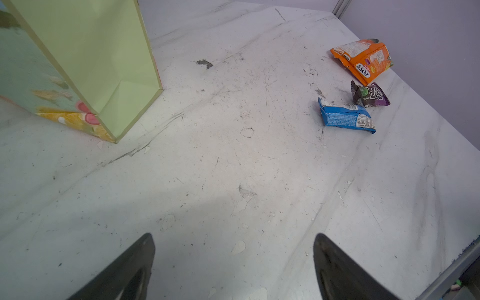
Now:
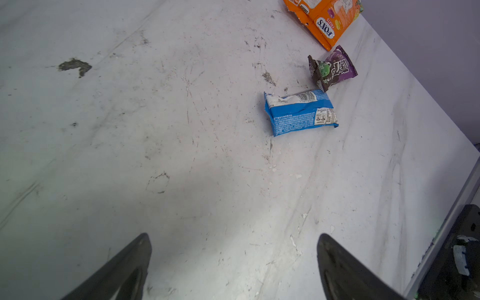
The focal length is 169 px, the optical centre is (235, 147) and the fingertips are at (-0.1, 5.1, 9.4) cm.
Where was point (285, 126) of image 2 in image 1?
[334, 119]
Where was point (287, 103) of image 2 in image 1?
[335, 106]
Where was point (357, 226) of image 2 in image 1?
[395, 205]
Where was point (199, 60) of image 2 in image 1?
[274, 74]
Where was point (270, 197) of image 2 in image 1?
[322, 162]
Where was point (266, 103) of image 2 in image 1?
[320, 104]
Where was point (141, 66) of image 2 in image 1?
[239, 70]
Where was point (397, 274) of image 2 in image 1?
[437, 254]
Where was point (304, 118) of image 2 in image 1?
[348, 118]
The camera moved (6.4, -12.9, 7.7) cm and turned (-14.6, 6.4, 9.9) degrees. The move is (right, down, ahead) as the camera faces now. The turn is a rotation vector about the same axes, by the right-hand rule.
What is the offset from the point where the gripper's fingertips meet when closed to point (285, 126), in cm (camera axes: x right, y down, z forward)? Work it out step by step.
Match in image 1: (334, 119)
Lens distortion: small
Corrected for the turn = (334, 119) rotated by (14.6, -6.4, -9.9) degrees = (308, 59)
Disparity in y = 59 - 126 = -67 px
Pixels from centre = 59 - 147 = -88 px
Depth = (focal length * move down - pixels from centre * move ahead) / disparity = (169 * (-12.9) - (-88) * 7.7) / (-67) = (-2180.1 - (-677.6)) / (-67) = -1502.5 / (-67) = 22.4 cm
Right of the camera ~ 6.6 cm
Down from the camera ~ -2.6 cm
Offset = (right, down, depth) - fingertips = (6.6, -2.6, 22.4) - (-0.1, 5.1, 9.4) = (6.7, -7.7, 13.0) cm
Between the fingers? no
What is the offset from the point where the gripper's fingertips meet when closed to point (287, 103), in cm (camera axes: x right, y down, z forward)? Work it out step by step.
Match in image 1: (335, 106)
Lens distortion: small
Corrected for the turn = (335, 106) rotated by (14.6, -6.4, -9.9) degrees = (308, 44)
Disparity in y = 44 - 103 = -59 px
Pixels from centre = 44 - 147 = -103 px
Depth = (focal length * move down - pixels from centre * move ahead) / disparity = (169 * (-12.9) - (-103) * 7.7) / (-59) = (-2180.1 - (-793.1)) / (-59) = -1387 / (-59) = 23.5 cm
Right of the camera ~ 7.2 cm
Down from the camera ~ -5.7 cm
Offset = (right, down, depth) - fingertips = (7.2, -5.7, 23.5) - (-0.1, 5.1, 9.4) = (7.3, -10.8, 14.1) cm
Between the fingers? no
